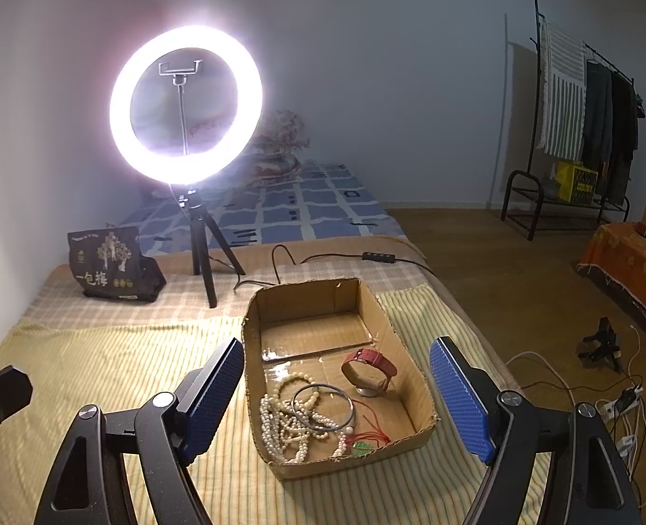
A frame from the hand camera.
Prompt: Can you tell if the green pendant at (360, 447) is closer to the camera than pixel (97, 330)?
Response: yes

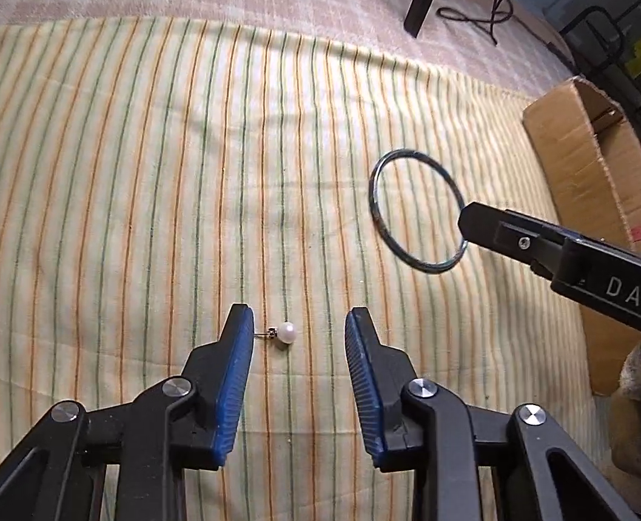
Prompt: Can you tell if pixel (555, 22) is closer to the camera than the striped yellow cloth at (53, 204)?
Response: no

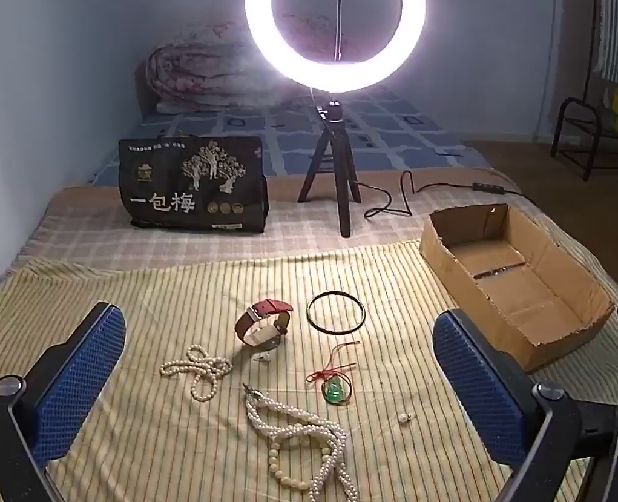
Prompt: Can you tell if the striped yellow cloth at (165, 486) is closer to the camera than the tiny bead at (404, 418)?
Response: yes

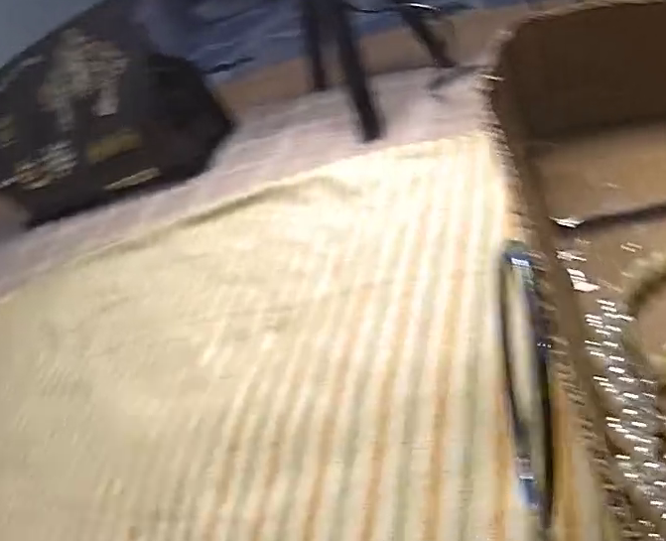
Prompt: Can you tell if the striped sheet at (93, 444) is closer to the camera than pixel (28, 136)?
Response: yes

